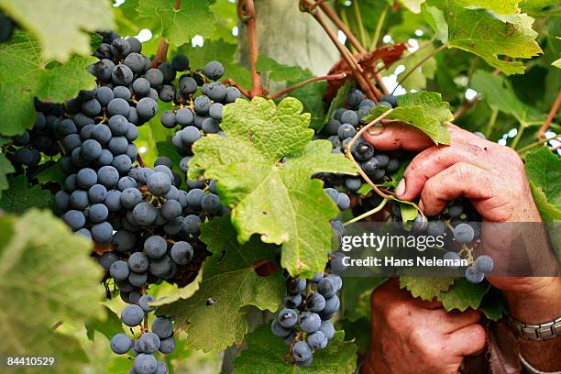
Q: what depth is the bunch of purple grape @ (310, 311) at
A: 67.1 cm
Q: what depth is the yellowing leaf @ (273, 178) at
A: 62.8 cm
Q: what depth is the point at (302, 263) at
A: 59.9 cm
